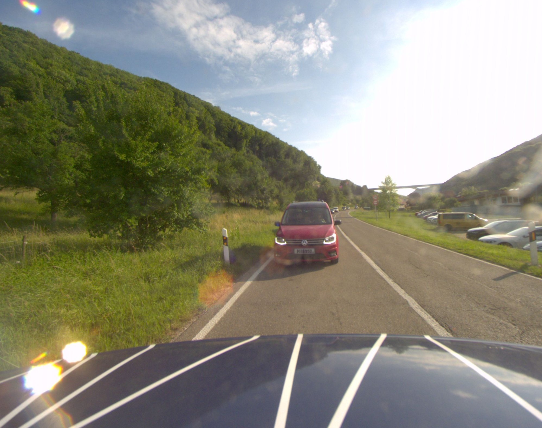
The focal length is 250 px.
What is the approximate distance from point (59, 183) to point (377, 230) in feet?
69.7

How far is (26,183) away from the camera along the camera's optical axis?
53.2 ft

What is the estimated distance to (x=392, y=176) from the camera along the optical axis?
42.0 metres

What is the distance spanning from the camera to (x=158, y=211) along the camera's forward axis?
1075 centimetres

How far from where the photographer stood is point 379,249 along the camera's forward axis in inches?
366

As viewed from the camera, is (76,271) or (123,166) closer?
(76,271)

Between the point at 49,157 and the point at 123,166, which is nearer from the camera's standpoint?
the point at 123,166

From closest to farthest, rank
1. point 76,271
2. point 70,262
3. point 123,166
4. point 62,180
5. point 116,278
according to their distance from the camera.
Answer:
point 116,278 → point 76,271 → point 70,262 → point 123,166 → point 62,180

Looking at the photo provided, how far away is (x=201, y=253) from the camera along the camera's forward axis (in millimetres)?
8923

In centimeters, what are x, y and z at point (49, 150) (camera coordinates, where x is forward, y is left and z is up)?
(1735, 1369, 398)

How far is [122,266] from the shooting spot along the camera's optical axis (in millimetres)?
6714

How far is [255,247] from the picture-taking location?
9696 millimetres

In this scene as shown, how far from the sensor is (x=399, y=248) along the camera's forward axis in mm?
9166

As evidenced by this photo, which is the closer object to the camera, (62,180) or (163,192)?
(163,192)

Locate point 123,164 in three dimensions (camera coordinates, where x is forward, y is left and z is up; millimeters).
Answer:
(8684, 4704, 1614)

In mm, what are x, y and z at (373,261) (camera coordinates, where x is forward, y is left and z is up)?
(7200, -3178, -1437)

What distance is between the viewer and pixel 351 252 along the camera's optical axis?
29.0ft

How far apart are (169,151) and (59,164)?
11.0 meters

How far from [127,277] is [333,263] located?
456cm

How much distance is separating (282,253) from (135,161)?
6315 millimetres

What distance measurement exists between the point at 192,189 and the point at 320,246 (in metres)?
5.98

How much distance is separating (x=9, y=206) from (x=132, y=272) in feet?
69.9

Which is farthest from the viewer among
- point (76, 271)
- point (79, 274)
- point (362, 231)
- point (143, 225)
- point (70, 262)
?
point (362, 231)
